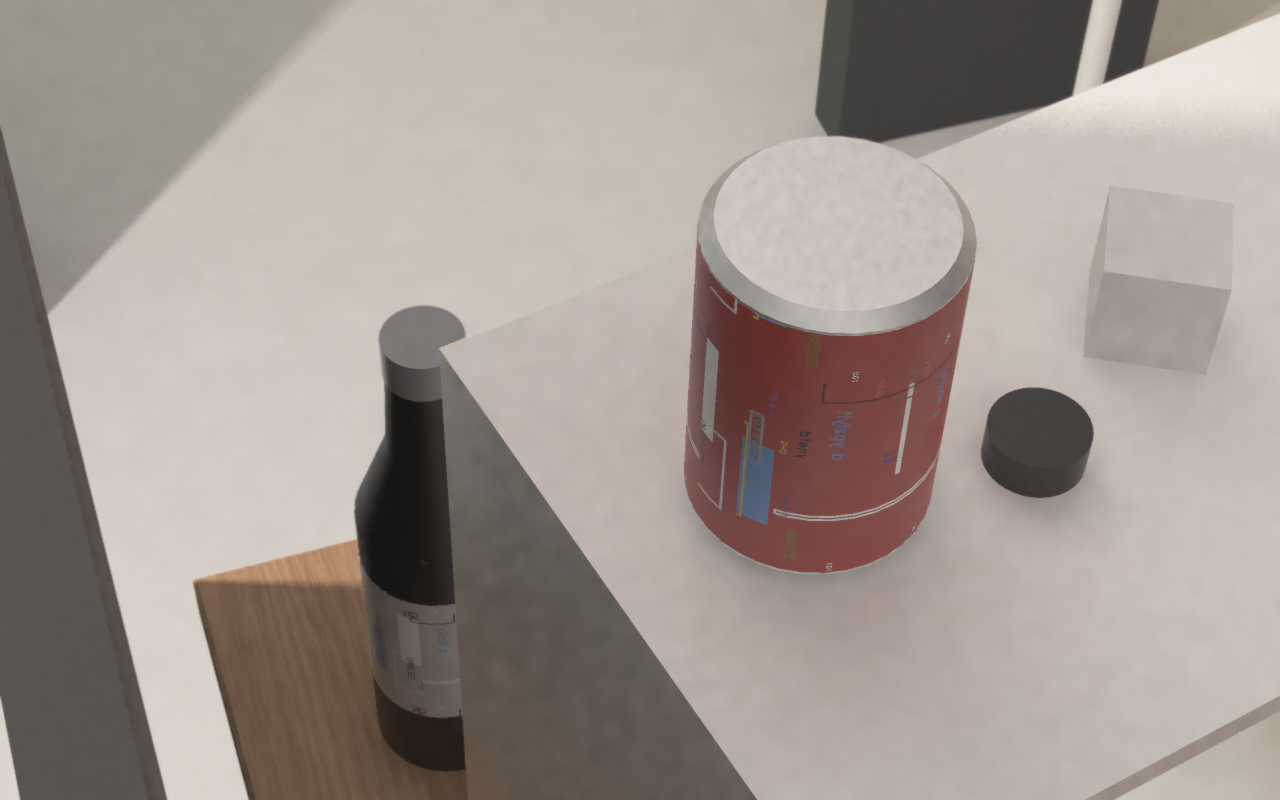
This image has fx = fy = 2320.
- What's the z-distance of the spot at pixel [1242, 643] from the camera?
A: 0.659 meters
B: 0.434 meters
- A
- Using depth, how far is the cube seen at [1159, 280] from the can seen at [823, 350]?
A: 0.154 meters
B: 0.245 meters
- A
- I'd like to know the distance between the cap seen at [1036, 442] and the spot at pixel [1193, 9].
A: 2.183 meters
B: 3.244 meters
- A
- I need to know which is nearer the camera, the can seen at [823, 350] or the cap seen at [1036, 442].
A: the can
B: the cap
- A
